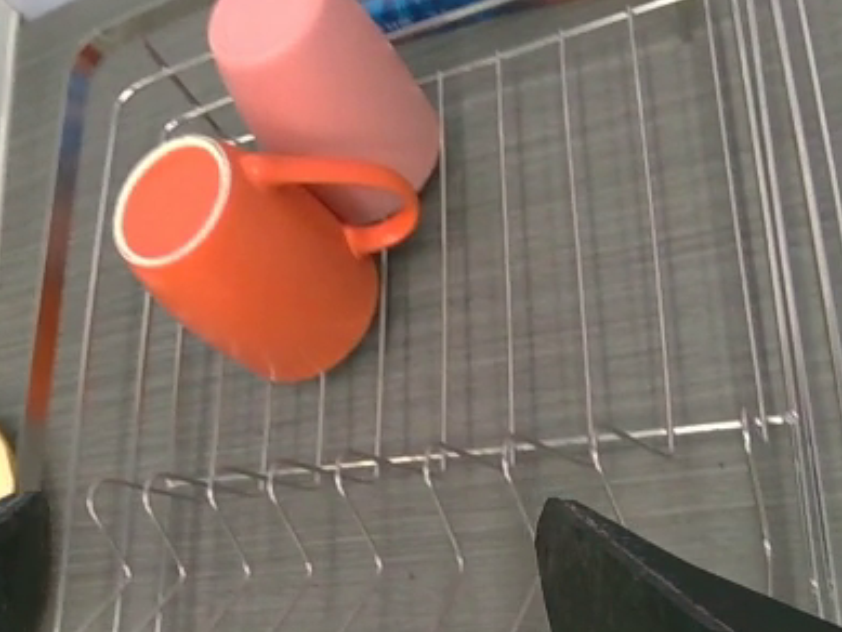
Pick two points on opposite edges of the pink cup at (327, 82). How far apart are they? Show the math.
Physical size ≈ 6.7 cm
Edges: (254, 133), (387, 41)
Size in the image = √((387 − 254)² + (133 − 41)²) = 162 px
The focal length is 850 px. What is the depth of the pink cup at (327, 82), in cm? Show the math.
Depth = focal length × physical size / size in the image = 850 × 6.7 / 162 = 35.2 cm
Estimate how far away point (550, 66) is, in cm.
40.9
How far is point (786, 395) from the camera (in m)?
0.319
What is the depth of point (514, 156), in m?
0.406
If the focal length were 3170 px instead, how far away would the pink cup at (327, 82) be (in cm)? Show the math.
Depth = focal length × physical size / size in the image = 3170 × 6.7 / 162 = 131.1 cm
